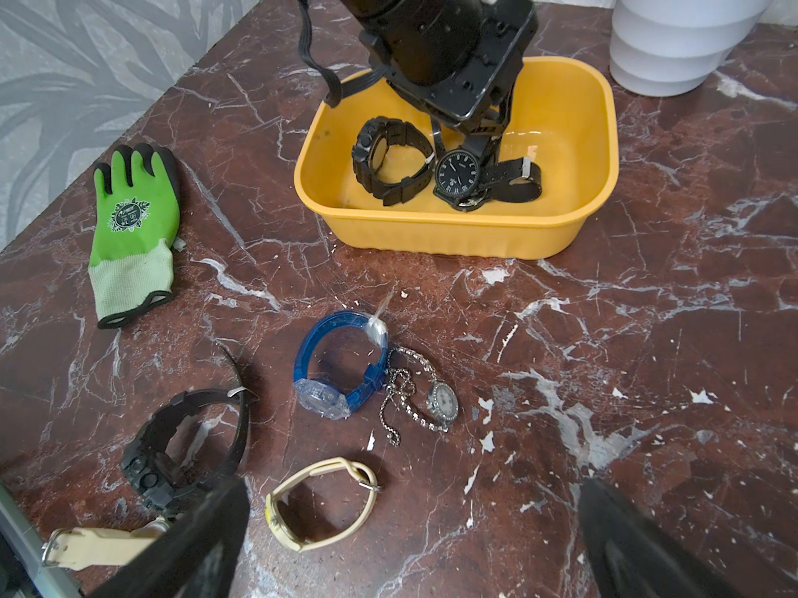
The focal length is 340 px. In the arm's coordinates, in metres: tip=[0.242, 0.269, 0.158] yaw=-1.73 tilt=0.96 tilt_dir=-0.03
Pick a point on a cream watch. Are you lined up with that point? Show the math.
Cream watch: pixel (325, 502)
Going straight down, the gripper lands at: (453, 494)
Gap right in the image ≈ -0.088 m
Gap up in the image ≈ -0.005 m
Image right, in the arm's axes = (cos(yaw), sin(yaw)) = (cos(-1.73), sin(-1.73)) = (-0.159, -0.987)
Image up, in the arm's axes = (-sin(yaw), cos(yaw)) = (0.987, -0.159)
Move = gap right × image right + gap up × image up = -0.088 × (-0.159, -0.987) + (-0.005) × (0.987, -0.159) = (0.009, 0.088) m
Target = tip + move = (0.242, 0.269) + (0.009, 0.088) = (0.251, 0.357) m
Distance to move = √(0.009² + 0.088²) = 0.088 m
Lined up (within 0.02 m)? 0.088 ≥ 0.02, so no
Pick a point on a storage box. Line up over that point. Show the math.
Storage box: pixel (460, 232)
Going straight down, the gripper lands at: (453, 494)
Gap right in the image ≈ 0.017 m
Gap up in the image ≈ 0.161 m
Image right, in the arm's axes = (cos(yaw), sin(yaw)) = (cos(-1.73), sin(-1.73)) = (-0.159, -0.987)
Image up, in the arm's axes = (-sin(yaw), cos(yaw)) = (0.987, -0.159)
Move = gap right × image right + gap up × image up = 0.017 × (-0.159, -0.987) + 0.161 × (0.987, -0.159) = (0.156, -0.042) m
Target = tip + move = (0.242, 0.269) + (0.156, -0.042) = (0.398, 0.227) m
Distance to move = √(0.156² + (-0.042)²) = 0.162 m
Lined up already (within 0.02 m)? 0.162 ≥ 0.02, so no
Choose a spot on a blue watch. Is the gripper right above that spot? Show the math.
Blue watch: pixel (338, 362)
Going straight down, the gripper lands at: (453, 494)
Gap right in the image ≈ -0.089 m
Gap up in the image ≈ 0.088 m
Image right, in the arm's axes = (cos(yaw), sin(yaw)) = (cos(-1.73), sin(-1.73)) = (-0.159, -0.987)
Image up, in the arm's axes = (-sin(yaw), cos(yaw)) = (0.987, -0.159)
Move = gap right × image right + gap up × image up = -0.089 × (-0.159, -0.987) + 0.088 × (0.987, -0.159) = (0.101, 0.074) m
Target = tip + move = (0.242, 0.269) + (0.101, 0.074) = (0.343, 0.343) m
Distance to move = √(0.101² + 0.074²) = 0.125 m
Lined up (within 0.02 m)? 0.125 ≥ 0.02, so no
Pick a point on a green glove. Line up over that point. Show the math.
Green glove: pixel (131, 227)
Going straight down, the gripper lands at: (453, 494)
Gap right in the image ≈ -0.337 m
Gap up in the image ≈ 0.236 m
Image right, in the arm's axes = (cos(yaw), sin(yaw)) = (cos(-1.73), sin(-1.73)) = (-0.159, -0.987)
Image up, in the arm's axes = (-sin(yaw), cos(yaw)) = (0.987, -0.159)
Move = gap right × image right + gap up × image up = -0.337 × (-0.159, -0.987) + 0.236 × (0.987, -0.159) = (0.287, 0.295) m
Target = tip + move = (0.242, 0.269) + (0.287, 0.295) = (0.529, 0.564) m
Distance to move = √(0.287² + 0.295²) = 0.412 m
Lined up already (within 0.02 m)? 0.412 ≥ 0.02, so no
